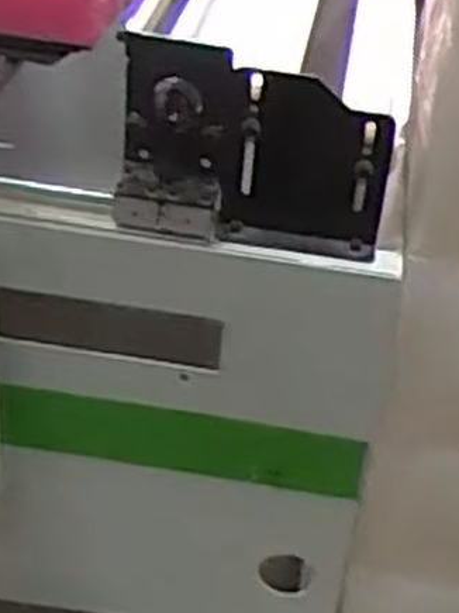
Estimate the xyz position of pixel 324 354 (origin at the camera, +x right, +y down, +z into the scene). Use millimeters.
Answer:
(112, 56, 1307)

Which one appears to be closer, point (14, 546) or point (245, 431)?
point (245, 431)

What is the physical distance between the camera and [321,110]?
113.6 cm

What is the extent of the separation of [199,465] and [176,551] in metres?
0.164

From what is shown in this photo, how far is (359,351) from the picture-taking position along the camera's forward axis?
129.9 cm

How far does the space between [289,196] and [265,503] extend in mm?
440

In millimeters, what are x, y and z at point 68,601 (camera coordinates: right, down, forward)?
(-225, 413, 1607)

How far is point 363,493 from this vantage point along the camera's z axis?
144.2cm

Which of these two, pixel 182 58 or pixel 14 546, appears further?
pixel 14 546

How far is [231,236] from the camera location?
4.046 feet

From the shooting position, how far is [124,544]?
5.003ft

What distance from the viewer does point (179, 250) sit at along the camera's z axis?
1.230 metres

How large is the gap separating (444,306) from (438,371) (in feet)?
0.349

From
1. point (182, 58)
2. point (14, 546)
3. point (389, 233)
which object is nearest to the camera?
point (182, 58)

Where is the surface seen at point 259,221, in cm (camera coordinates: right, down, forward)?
(3.4, -9.5, 125.1)

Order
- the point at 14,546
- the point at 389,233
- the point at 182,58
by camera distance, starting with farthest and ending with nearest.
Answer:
1. the point at 14,546
2. the point at 389,233
3. the point at 182,58

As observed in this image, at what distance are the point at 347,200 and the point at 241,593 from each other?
62.4 centimetres

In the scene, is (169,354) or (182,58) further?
(169,354)

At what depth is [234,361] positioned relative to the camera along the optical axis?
4.342ft

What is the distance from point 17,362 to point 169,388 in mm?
184

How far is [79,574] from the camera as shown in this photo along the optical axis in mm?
1564

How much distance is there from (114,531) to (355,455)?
0.364 meters

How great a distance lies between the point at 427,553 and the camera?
150.1 cm
